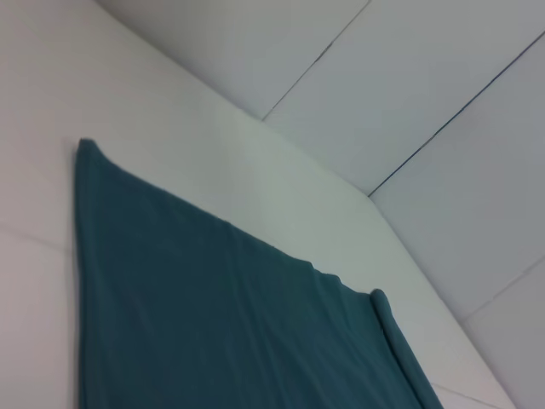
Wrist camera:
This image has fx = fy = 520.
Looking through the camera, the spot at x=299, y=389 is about 44 cm away.
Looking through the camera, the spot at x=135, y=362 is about 33 cm away.
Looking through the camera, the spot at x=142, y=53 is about 80 cm away.
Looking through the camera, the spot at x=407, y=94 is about 110 cm away.
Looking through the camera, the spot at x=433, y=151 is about 119 cm away.
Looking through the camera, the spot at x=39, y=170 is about 40 cm away.
